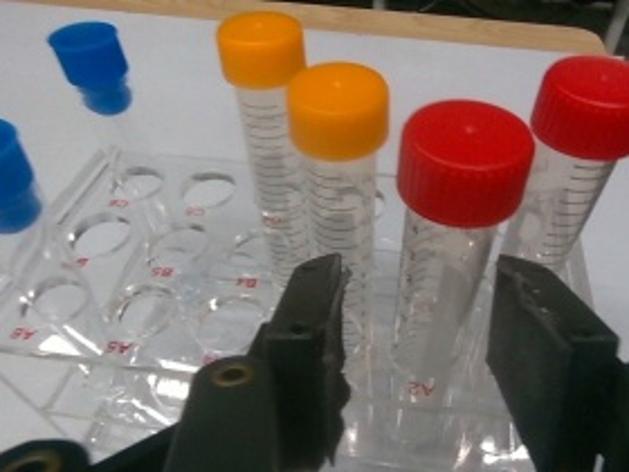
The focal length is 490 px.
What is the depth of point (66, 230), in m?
0.140
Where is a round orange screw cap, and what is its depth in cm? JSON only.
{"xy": [340, 95], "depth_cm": 9.4}
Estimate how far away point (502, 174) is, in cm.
7.5
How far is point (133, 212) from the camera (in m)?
0.147
